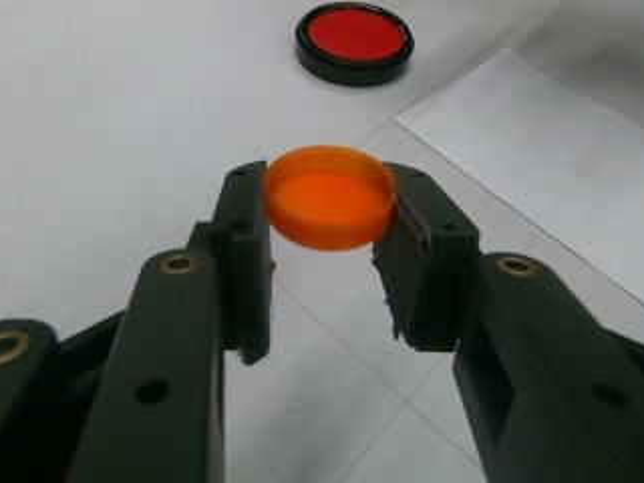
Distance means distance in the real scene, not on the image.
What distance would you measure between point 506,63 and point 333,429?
24.2 centimetres

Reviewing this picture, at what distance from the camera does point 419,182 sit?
0.351ft

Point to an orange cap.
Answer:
(329,194)

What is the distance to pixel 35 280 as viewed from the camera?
0.16 m

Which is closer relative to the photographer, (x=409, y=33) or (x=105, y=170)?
(x=105, y=170)

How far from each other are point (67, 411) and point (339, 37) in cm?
24.3

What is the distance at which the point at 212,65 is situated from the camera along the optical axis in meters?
0.25

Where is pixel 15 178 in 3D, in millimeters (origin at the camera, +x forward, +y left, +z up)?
(186, 137, 28)

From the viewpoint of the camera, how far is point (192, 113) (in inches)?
8.70

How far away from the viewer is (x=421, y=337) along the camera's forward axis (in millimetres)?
92

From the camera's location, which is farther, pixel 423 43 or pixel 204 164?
pixel 423 43

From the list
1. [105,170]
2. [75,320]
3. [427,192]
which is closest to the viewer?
[427,192]

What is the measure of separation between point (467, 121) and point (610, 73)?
11.4cm

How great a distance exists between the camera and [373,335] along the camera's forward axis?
0.536 ft

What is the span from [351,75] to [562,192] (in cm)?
12.2

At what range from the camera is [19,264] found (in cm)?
16.3

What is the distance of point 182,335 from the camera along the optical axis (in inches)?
2.43

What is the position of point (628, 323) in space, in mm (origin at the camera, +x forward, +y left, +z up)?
(178, -120, -32)
